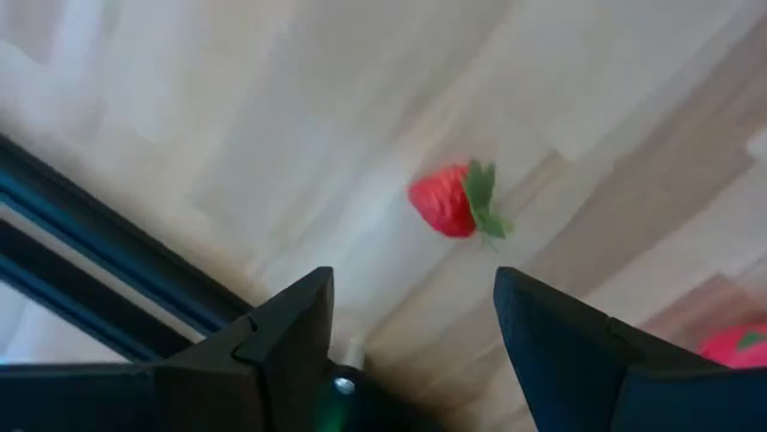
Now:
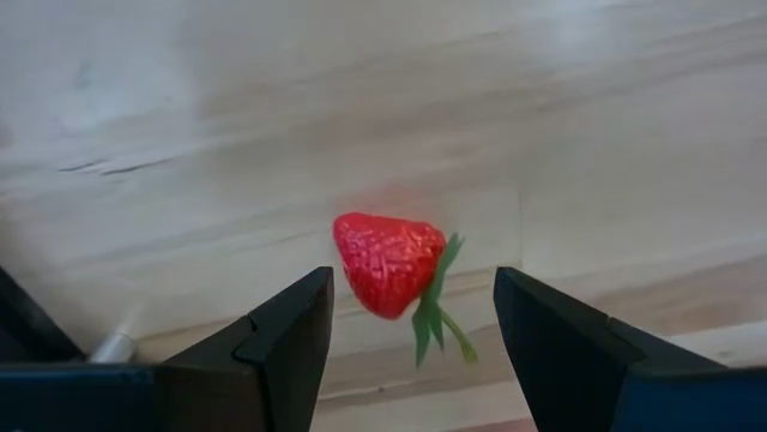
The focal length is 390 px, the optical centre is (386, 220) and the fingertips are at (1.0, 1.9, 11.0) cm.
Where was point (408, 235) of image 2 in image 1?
[444, 180]
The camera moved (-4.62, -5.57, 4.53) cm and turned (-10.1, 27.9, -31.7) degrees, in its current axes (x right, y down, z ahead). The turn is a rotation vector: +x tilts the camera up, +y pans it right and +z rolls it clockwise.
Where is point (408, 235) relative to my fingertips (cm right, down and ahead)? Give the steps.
Same point in image 1: (444, 180)
Lens distortion: small
Without the rotation = (444, 180) rotated by (10.1, -27.9, 31.7) degrees = (291, 93)
Parallax in y = 93 - 235 = -142 px
Pixels from centre = 93 - 220 = -127 px
Depth = (focal length * move down - pixels from centre * move ahead) / parallax = (390 * (-5.57) - (-127) * 4.53) / (-142) = (-2172.3 - (-575.31)) / (-142) = -1596.99 / (-142) = 11.2 cm
Right of the camera = (x - centre x) * depth / focal length = (408 - 386) * 11.2 / 390 = 0.6 cm
Down from the camera = (y - centre y) * depth / focal length = (235 - 220) * 11.2 / 390 = 0.4 cm
From the fingertips = (right, down, depth) - fingertips = (0.6, 0.4, 11.2) - (1.0, 1.9, 11.0) = (-0.4, -1.5, 0.2) cm
Between the fingers? maybe
